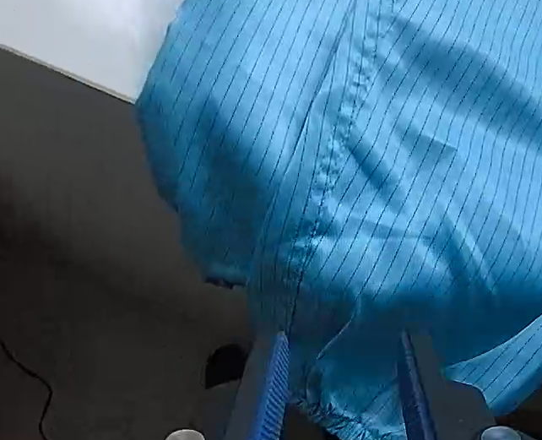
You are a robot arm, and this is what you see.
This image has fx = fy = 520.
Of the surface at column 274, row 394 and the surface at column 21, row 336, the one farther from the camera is the surface at column 21, row 336.
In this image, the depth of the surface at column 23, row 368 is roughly 760 millimetres.
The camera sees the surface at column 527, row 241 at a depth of 156 millimetres.
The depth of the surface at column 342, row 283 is 143 millimetres.
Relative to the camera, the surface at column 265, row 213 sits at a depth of 152 millimetres.
